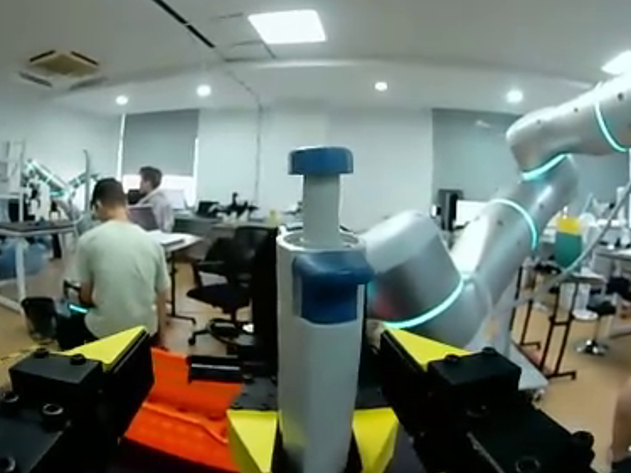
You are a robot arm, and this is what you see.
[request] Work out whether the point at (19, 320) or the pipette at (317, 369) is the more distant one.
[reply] point at (19, 320)
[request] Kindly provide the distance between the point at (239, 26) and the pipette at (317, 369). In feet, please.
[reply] 10.9
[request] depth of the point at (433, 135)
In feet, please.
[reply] 16.6
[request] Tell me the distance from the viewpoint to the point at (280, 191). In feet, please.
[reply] 17.0
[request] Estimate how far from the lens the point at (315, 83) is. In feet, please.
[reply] 13.6
